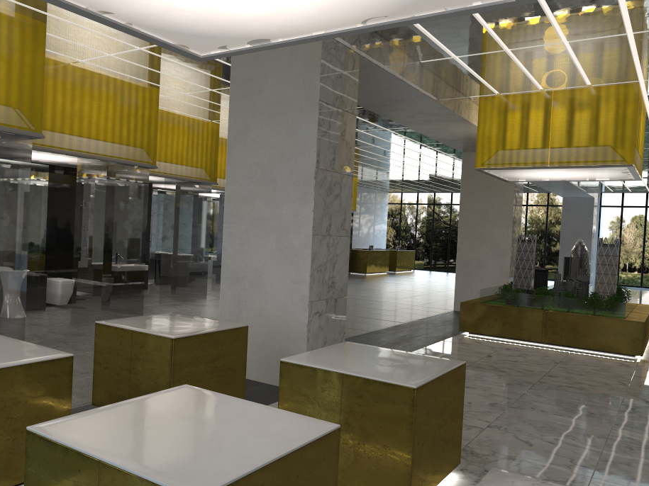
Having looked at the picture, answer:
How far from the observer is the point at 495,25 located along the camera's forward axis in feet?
35.6

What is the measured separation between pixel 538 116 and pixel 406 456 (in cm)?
1200

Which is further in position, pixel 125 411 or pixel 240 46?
pixel 240 46

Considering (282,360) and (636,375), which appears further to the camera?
(636,375)

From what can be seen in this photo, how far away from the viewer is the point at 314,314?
9483 mm

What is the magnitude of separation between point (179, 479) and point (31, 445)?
1.05 m

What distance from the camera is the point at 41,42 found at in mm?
9799

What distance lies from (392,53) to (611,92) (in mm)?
5833

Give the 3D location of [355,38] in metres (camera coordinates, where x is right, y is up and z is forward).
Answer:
(0.48, 3.32, 10.28)

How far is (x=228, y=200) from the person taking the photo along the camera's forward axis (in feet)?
32.6

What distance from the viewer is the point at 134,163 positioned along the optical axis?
14.2 meters

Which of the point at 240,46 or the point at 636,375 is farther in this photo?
the point at 636,375

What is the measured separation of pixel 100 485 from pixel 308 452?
4.13ft

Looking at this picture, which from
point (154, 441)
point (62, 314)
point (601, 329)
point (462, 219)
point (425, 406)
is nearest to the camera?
point (154, 441)

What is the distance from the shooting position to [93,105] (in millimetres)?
12940

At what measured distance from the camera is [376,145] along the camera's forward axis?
24703mm

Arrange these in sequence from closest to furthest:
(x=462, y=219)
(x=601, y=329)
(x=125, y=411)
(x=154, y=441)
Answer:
(x=154, y=441), (x=125, y=411), (x=601, y=329), (x=462, y=219)

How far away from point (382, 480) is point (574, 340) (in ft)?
37.0

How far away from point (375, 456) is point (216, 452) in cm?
256

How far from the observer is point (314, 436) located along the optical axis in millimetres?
3780

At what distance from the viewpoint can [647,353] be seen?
16389 millimetres

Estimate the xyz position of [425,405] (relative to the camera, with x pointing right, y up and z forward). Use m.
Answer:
(0.83, -1.41, 5.66)

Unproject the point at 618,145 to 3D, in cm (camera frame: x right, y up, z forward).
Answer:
(605, 209, 1504)
